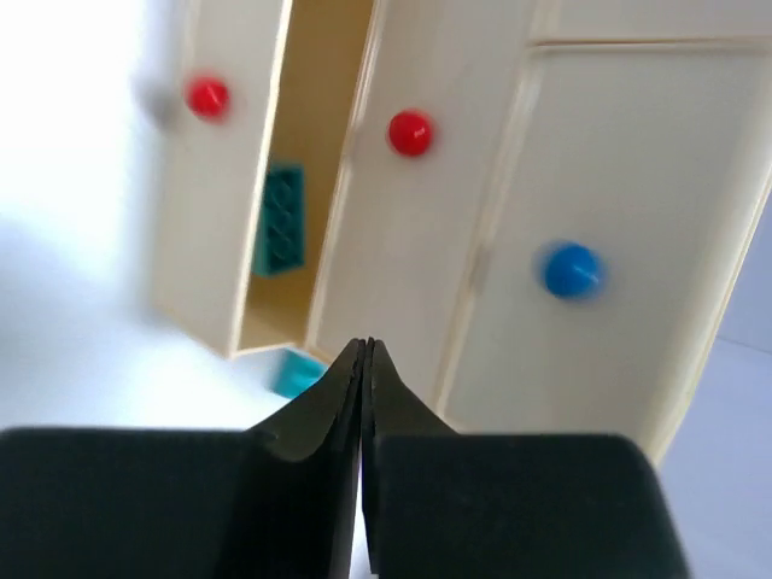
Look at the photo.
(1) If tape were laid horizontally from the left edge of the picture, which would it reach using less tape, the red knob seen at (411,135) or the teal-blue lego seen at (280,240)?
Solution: the teal-blue lego
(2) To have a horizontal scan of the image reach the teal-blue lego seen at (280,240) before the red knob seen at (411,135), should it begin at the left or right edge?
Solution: left
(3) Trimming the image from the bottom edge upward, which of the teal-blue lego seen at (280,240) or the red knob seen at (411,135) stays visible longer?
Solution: the red knob
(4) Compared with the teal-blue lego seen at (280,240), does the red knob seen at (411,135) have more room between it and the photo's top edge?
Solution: no
